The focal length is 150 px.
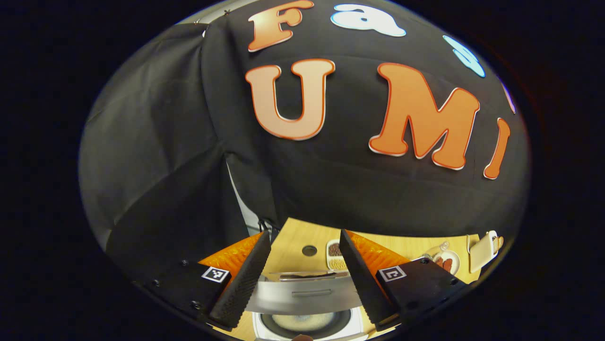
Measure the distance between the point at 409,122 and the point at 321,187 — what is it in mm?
389

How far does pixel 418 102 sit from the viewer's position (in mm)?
249

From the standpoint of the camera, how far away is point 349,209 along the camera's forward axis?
541 mm

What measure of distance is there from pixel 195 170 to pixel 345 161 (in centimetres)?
58.6

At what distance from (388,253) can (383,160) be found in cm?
35.3

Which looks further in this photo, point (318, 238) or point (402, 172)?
point (318, 238)

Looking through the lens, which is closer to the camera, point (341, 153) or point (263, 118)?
point (341, 153)

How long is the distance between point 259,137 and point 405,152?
1.776 feet

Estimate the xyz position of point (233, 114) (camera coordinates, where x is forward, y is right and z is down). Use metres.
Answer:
(0.571, -0.299, -0.290)

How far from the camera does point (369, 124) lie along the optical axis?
1.154 feet

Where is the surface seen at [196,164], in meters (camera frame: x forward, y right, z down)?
(0.530, -0.445, -0.041)

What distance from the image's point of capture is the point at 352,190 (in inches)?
19.09

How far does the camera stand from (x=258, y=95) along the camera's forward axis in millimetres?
465

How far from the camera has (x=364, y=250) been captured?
9.8 centimetres

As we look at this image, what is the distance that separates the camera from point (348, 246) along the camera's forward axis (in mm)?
112

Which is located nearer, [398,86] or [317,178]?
[398,86]

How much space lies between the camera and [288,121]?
0.472m

